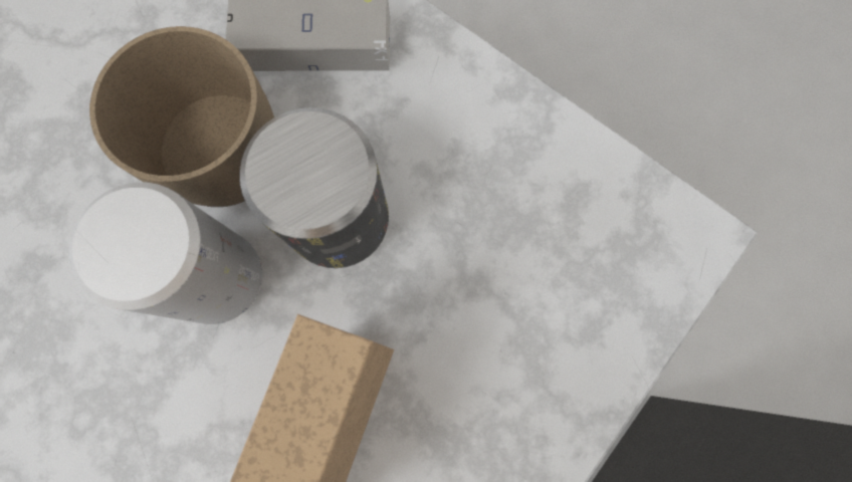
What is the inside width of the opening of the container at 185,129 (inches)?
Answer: approximately 3.7 in
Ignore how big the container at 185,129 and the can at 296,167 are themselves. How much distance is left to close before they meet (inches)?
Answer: approximately 0.6 in
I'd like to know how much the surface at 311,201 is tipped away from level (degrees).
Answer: approximately 0°
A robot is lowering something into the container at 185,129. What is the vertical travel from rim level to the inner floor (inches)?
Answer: approximately 3.0 in
